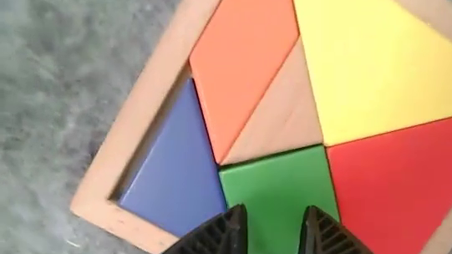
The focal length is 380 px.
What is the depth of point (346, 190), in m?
0.129
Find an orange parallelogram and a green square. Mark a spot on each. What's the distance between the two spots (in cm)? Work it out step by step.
Orange parallelogram: pixel (246, 51), depth ≈ 12.0 cm
Green square: pixel (276, 196), depth ≈ 12.8 cm
Gap in the image plane ≈ 4.8 cm
Depth gap = 12.8 - 12.0 = 0.8 cm
Total distance = √(gap in the image plane² + depth gap²) = √(4.8² + 0.8²) = 4.9 cm
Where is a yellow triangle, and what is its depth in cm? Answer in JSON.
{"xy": [376, 58], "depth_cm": 12.1}
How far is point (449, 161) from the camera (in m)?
0.129
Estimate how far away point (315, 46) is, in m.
0.120
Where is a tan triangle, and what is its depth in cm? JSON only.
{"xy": [280, 121], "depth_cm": 12.4}
